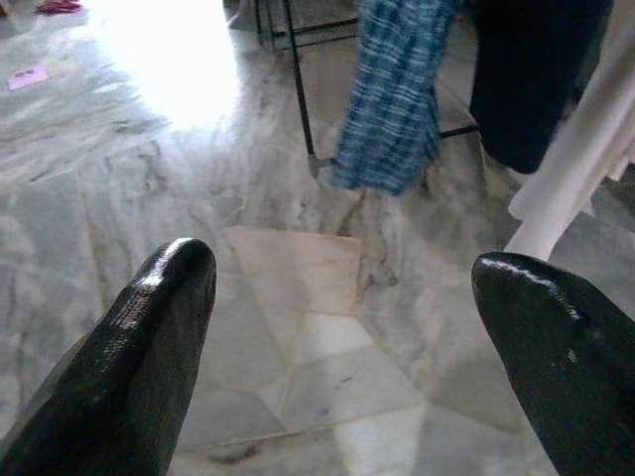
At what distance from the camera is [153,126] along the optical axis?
126.0 centimetres

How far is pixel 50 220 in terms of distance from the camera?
102.4cm

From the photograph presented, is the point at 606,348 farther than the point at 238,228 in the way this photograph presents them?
No

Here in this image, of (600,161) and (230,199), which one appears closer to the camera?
(600,161)

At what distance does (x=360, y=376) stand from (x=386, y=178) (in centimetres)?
43.5

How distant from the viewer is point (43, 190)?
1.095 m

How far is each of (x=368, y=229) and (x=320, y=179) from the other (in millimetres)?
209

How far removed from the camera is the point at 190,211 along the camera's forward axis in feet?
3.358

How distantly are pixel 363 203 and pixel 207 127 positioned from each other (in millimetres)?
573

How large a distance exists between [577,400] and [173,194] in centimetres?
110.1

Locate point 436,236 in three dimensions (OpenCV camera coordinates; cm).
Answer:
(26.4, -0.2, 94.2)

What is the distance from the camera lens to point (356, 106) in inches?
14.97

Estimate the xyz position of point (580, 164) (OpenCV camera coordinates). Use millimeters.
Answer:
(404, -115, 629)

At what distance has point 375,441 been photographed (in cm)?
68.4

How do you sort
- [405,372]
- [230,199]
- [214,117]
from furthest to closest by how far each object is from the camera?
[214,117] > [230,199] > [405,372]

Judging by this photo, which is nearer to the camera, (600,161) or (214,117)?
(600,161)

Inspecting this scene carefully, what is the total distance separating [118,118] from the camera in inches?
50.97

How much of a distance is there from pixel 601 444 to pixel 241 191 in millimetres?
1042

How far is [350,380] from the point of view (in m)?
0.751

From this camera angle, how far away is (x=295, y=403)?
2.396 ft

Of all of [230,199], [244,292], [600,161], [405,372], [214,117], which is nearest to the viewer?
[600,161]

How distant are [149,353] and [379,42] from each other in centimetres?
34.4

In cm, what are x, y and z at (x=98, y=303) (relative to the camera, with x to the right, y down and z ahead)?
(-48.7, 14.5, 86.8)
